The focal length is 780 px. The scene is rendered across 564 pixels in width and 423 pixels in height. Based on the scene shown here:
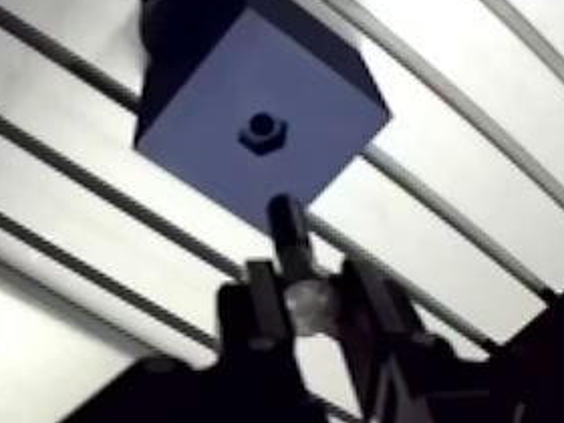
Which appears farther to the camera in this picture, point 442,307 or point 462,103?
point 442,307

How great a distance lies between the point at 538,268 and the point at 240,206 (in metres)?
0.216

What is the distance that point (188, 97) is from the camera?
0.290 m

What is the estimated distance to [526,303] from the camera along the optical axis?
0.459 metres

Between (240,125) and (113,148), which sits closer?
(240,125)

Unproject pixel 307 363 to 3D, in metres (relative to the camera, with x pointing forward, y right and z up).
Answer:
(0.468, 0.016, -0.093)

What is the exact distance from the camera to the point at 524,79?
378 mm

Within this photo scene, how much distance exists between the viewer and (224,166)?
12.15 inches

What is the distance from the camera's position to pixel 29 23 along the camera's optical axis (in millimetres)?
339

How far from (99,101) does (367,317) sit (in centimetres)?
24.7

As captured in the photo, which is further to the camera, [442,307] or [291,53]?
[442,307]

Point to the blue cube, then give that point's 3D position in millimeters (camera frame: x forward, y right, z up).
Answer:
[228,57], at (283, -19, 57)

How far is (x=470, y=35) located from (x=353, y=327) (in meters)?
0.238

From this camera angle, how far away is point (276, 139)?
310 millimetres

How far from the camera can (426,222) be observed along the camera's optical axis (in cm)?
42.0

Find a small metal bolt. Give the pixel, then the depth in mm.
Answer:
(295, 254), 186 mm

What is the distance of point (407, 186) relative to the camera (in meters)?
0.416

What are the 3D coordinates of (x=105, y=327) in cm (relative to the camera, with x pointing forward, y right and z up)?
(44.1, -10.2, -6.8)

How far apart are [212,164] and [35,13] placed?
0.116 metres
